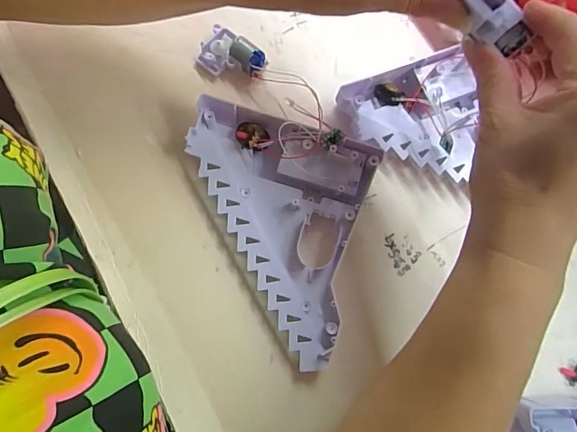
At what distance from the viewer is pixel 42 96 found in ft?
1.015

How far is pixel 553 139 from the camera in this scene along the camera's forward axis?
180 millimetres

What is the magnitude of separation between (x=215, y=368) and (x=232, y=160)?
143 mm

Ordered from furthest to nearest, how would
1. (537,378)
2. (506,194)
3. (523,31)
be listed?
1. (537,378)
2. (523,31)
3. (506,194)

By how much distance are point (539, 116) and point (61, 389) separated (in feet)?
0.836

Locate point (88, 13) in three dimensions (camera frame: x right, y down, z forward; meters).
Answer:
(-0.127, -0.129, 0.259)

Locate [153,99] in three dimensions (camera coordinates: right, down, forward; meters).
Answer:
(-0.104, -0.090, 0.315)

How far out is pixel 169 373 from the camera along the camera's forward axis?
0.876 ft

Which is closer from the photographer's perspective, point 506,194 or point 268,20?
point 506,194

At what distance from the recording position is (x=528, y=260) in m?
0.189

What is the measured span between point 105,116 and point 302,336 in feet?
0.716

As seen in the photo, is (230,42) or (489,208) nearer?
(489,208)

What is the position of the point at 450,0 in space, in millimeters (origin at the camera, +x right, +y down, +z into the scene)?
(82, -109, 206)

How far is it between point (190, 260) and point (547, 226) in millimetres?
213

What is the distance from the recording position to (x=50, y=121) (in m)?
0.305

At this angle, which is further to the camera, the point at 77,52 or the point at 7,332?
the point at 77,52

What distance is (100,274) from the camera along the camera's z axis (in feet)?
0.907

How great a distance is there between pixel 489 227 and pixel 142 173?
0.230 metres

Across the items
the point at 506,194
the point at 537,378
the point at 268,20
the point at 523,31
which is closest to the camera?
the point at 506,194

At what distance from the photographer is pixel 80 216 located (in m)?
0.284

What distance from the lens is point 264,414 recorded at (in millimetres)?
265

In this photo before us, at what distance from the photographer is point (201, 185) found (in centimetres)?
30.0

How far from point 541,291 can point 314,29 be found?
26.7 cm
